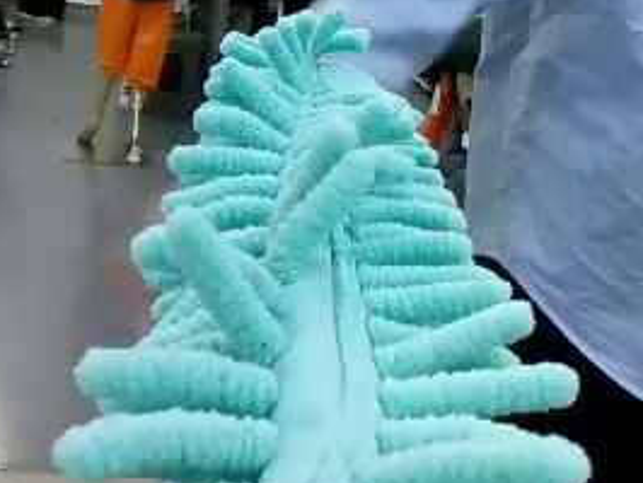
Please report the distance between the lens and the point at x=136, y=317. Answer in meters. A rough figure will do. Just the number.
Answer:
2.5
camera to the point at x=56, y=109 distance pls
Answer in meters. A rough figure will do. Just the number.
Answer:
4.1
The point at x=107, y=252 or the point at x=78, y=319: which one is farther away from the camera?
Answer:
point at x=107, y=252
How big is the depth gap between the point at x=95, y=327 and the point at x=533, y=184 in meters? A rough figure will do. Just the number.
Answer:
1.7
